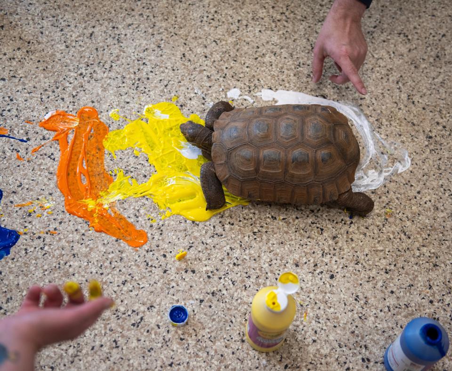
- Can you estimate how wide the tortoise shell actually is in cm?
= 17.9
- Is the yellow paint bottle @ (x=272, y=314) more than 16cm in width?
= no
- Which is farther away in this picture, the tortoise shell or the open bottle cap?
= tortoise shell
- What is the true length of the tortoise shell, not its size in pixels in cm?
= 26.9
